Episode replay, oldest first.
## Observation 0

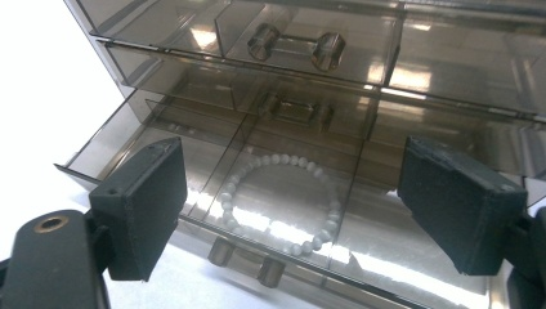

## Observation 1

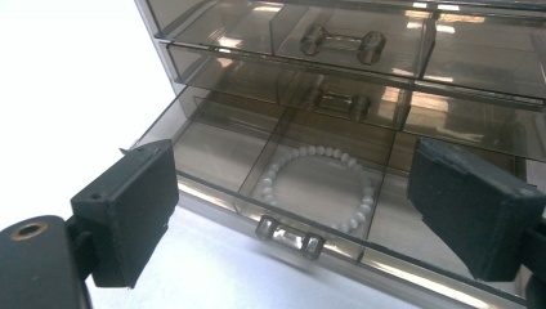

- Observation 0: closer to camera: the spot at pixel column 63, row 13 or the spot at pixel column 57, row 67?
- The spot at pixel column 57, row 67.
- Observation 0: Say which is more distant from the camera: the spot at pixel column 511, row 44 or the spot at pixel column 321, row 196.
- The spot at pixel column 321, row 196.
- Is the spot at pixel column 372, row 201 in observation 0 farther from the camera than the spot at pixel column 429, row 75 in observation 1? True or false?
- True.
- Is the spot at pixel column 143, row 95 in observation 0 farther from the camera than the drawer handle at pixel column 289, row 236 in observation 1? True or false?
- True.
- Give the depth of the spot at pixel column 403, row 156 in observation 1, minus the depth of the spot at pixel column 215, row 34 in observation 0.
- 6.6cm.
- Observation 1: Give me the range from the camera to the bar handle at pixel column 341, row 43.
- 12.3cm.
